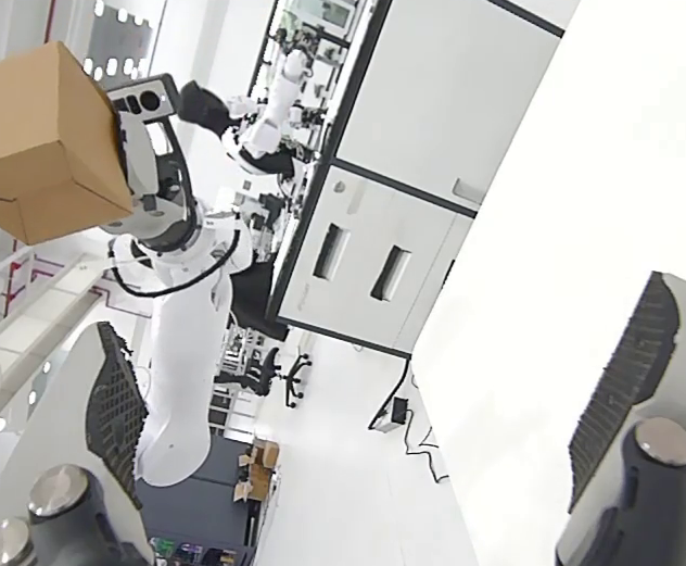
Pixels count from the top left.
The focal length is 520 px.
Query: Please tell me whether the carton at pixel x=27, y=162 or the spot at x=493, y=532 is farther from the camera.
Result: The spot at x=493, y=532.
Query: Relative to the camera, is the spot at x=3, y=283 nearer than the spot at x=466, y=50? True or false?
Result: False.
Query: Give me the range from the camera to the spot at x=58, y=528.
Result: 0.075 m.
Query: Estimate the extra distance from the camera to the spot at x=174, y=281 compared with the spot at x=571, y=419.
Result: 0.112 m.
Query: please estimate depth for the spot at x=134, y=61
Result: 5.687 m.
